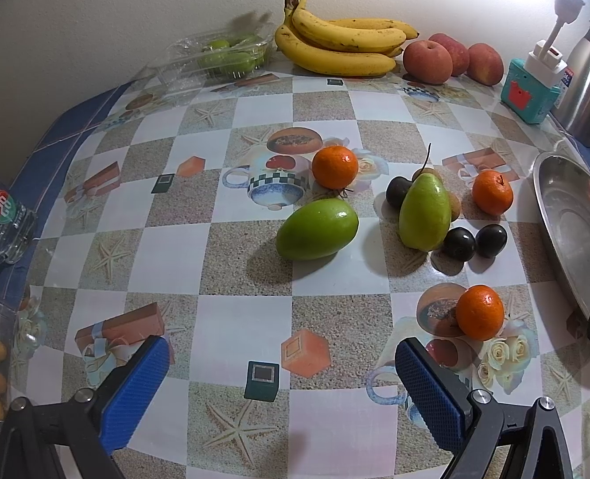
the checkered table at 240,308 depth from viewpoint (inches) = 6.9
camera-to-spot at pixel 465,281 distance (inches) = 6.8
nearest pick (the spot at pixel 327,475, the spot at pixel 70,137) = spot at pixel 327,475
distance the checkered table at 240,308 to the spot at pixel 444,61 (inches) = 15.5
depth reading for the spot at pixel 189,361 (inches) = 6.2
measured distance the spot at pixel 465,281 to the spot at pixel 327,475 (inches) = 6.4
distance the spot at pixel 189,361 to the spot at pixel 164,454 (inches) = 2.9
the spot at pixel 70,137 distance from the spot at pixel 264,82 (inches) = 14.4
